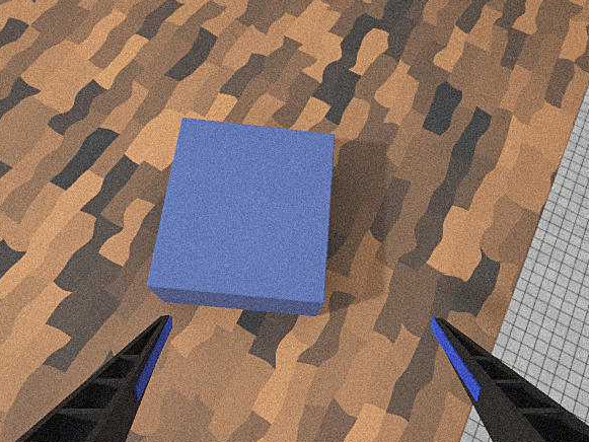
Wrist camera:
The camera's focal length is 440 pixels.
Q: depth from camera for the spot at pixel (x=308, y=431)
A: The camera is 296mm from the spot at pixel (x=308, y=431).
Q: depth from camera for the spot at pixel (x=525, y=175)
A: The camera is 380mm from the spot at pixel (x=525, y=175).
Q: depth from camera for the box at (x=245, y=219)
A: The camera is 294mm from the box at (x=245, y=219).
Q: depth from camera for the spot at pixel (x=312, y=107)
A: The camera is 392mm from the spot at pixel (x=312, y=107).
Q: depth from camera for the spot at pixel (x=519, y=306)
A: The camera is 1231mm from the spot at pixel (x=519, y=306).
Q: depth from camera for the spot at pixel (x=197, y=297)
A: The camera is 295mm from the spot at pixel (x=197, y=297).
